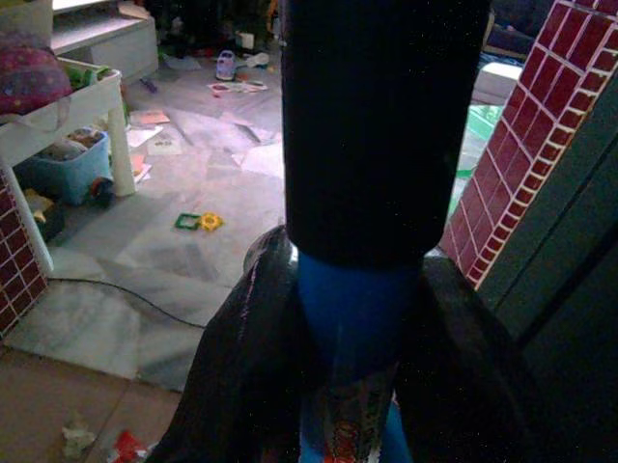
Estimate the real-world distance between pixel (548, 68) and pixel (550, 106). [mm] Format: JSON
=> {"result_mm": 52}
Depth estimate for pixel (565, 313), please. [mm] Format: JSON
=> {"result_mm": 499}
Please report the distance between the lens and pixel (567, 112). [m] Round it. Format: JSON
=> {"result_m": 0.38}
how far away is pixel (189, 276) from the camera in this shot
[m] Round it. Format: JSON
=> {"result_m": 1.07}
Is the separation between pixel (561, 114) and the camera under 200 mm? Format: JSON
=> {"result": false}
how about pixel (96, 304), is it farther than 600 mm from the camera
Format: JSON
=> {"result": true}
